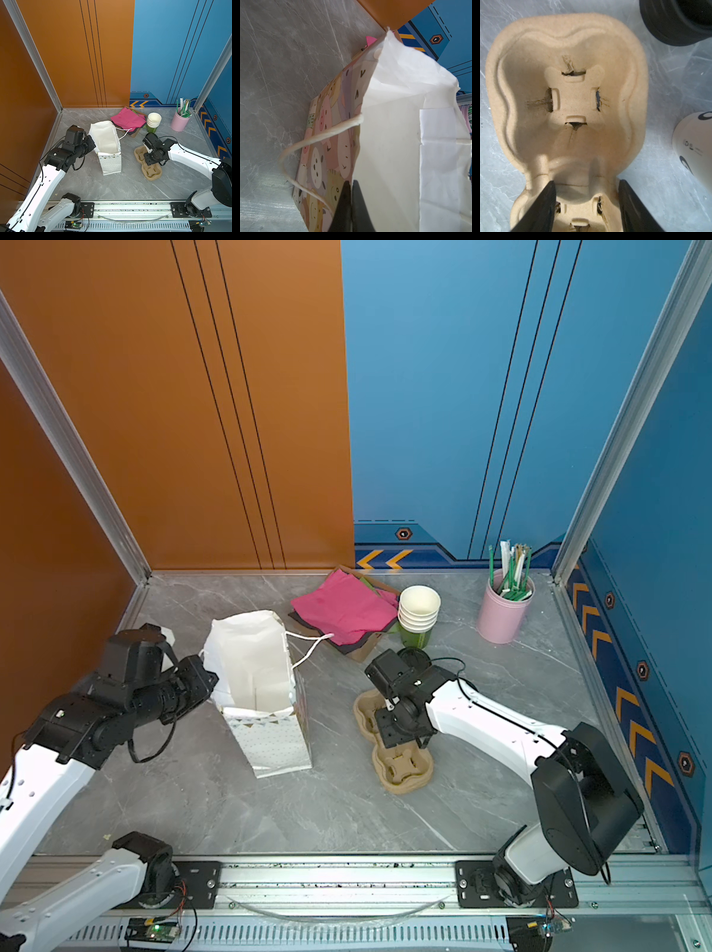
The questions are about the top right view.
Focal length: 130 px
lateral/vertical alignment correction for the carrier at (x=566, y=50)
(in inches) Just the number. Use signs: + is right and up.
Answer: [-0.5, 3.3]
Compute the distance along the gripper's forward axis from the finger tips to the carrier at (x=566, y=50). (in inches) Just the number.
Answer: 1.3
